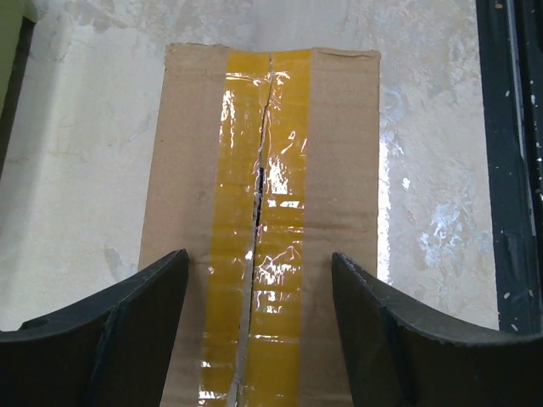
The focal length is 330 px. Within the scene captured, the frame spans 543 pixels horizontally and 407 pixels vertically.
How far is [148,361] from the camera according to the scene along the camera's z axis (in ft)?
0.333

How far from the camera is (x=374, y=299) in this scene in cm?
9.2

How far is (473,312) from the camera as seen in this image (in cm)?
26.9

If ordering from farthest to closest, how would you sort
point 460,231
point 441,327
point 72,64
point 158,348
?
point 72,64 > point 460,231 > point 158,348 > point 441,327

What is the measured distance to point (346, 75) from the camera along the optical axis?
16.5cm

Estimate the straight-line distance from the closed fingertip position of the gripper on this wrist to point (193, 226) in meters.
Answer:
0.035

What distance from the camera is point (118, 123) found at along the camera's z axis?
317 mm

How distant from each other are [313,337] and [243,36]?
292 millimetres

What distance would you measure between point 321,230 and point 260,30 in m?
0.255

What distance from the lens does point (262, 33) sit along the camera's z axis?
0.324m

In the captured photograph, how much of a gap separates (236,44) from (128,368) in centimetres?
31.1

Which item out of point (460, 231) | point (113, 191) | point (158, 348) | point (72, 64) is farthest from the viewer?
point (72, 64)

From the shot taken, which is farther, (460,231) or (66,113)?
(66,113)

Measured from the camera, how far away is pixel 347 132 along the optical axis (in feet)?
0.519

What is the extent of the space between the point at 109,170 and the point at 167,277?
23.0cm

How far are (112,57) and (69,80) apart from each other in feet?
0.159

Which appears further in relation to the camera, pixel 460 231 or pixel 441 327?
pixel 460 231

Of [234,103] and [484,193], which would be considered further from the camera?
[484,193]

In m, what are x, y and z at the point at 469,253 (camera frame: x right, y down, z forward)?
(0.163, 0.040, 0.277)

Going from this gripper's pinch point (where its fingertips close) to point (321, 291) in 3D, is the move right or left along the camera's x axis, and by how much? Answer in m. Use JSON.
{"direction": "right", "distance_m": 0.028}

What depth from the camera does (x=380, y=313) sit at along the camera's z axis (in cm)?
8.4

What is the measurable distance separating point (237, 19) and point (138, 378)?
332 millimetres

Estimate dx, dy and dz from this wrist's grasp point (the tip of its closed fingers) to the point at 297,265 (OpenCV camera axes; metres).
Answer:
(0.017, 0.003, 0.001)

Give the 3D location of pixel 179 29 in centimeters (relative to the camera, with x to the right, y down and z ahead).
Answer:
(-9.8, -17.8, 33.0)

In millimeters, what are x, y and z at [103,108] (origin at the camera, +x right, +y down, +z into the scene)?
(-170, -96, 320)

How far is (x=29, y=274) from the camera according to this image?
0.974ft

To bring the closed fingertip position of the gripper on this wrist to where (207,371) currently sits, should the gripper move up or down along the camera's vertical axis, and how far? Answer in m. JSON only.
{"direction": "down", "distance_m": 0.049}
